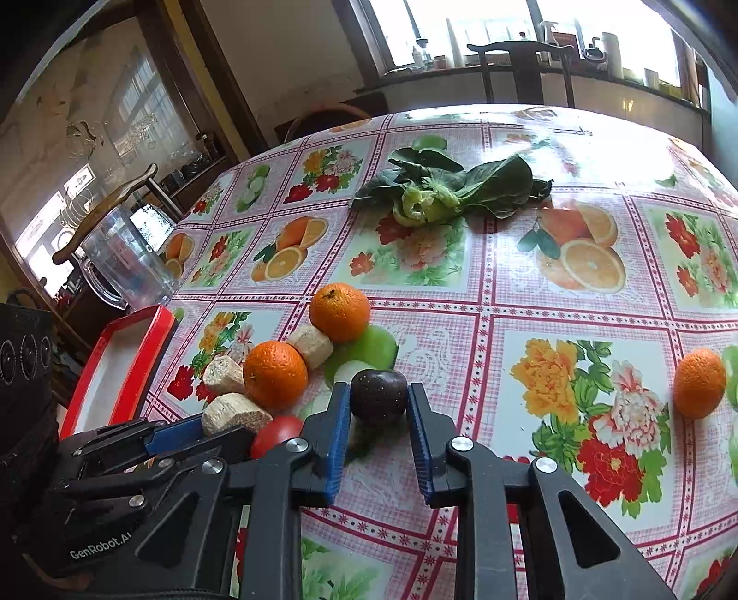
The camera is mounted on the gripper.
Question: The surface at x=222, y=467 — depth?
Answer: About 2.6 in.

Question: I want the depth gap: how far behind the surface at x=415, y=167 is the surface at x=383, y=78?
Answer: About 33.8 in.

Question: Depth check: which is nearer the camera, the surface at x=246, y=428 or the surface at x=367, y=75?
Answer: The surface at x=246, y=428.

Question: So is the surface at x=226, y=210 further from the camera than 10 in, would you say? Answer yes or no.
Answer: Yes.

Question: What is the direct line distance between the surface at x=226, y=210 and the surface at x=246, y=428?
Answer: About 14.2 in.

Question: So how far away from us is the surface at x=520, y=323 in this picture?
Answer: About 5.4 in.

Question: What is the true 3D distance from the surface at x=415, y=167 to the surface at x=383, y=78?
Answer: About 55.0 in.

